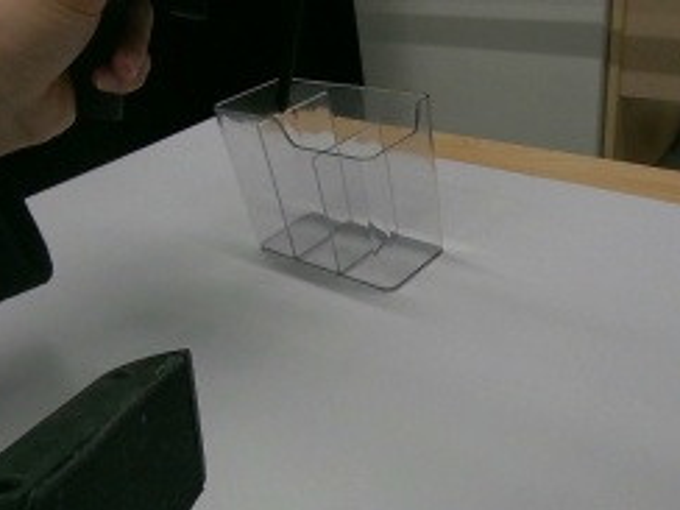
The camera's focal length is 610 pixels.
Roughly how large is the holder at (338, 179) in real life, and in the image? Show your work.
Actual size ≈ 12.4 cm
Edge pixels: (320, 82), (339, 273)
Apparent size = sqrt((339 - 320)^2 + (273 - 82)^2) = 192 px
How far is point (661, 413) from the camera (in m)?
0.271
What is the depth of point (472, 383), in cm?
29.9
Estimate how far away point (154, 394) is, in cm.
7.6
